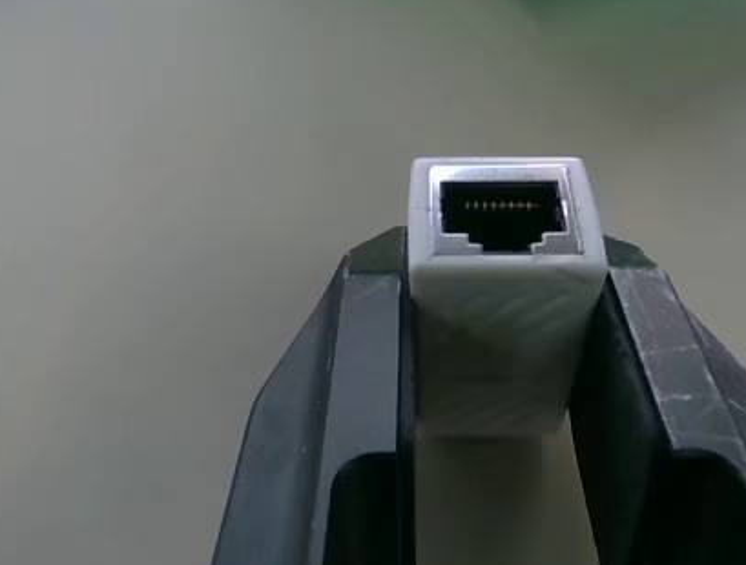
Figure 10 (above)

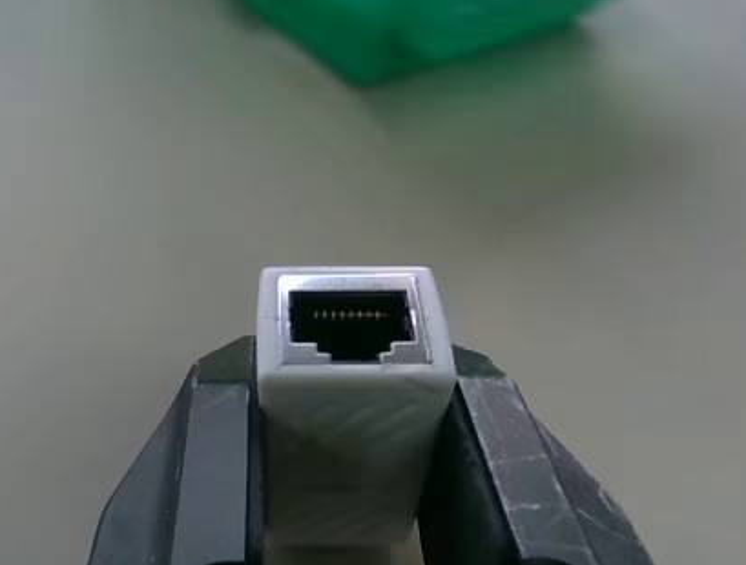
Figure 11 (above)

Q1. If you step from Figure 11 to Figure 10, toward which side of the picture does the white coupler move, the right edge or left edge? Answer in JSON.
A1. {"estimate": "right edge"}

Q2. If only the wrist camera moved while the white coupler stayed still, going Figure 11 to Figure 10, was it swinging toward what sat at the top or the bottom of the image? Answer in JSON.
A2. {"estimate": "the bottom"}

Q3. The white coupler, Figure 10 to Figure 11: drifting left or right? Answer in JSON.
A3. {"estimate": "left"}

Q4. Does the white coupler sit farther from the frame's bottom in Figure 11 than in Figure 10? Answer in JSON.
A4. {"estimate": "no"}

